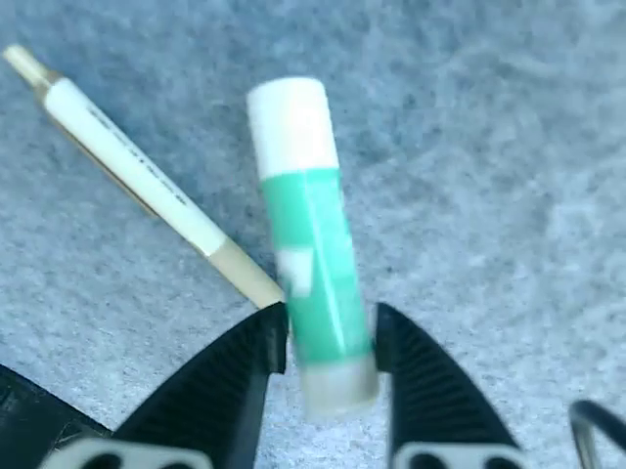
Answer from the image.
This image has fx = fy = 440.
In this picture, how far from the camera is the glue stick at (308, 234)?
111 millimeters.
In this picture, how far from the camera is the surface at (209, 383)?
93 millimeters.
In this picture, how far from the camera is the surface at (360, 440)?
230 millimeters.
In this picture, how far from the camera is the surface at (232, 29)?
114 millimeters.
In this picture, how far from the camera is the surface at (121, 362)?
208 millimeters.
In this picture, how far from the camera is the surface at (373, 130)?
127 millimeters.
